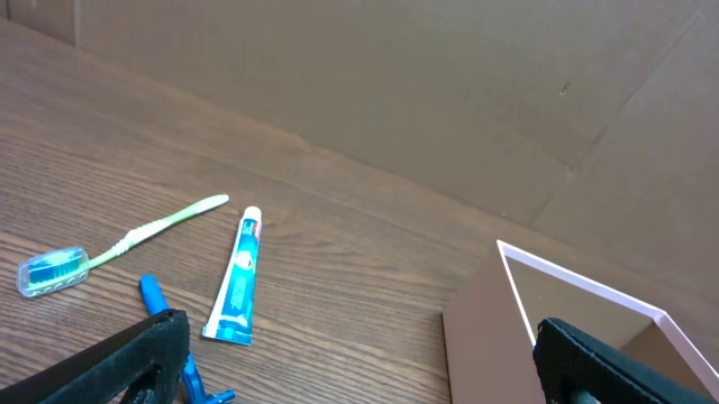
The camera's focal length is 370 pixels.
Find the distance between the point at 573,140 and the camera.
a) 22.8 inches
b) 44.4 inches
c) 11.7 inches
a
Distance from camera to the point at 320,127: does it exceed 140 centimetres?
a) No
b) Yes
a
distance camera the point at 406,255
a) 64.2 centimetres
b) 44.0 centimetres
b
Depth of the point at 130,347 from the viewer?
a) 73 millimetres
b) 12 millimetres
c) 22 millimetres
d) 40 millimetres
a
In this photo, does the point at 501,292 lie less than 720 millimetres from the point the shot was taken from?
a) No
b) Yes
b
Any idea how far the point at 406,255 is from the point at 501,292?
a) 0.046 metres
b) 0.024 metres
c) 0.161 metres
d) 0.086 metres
c
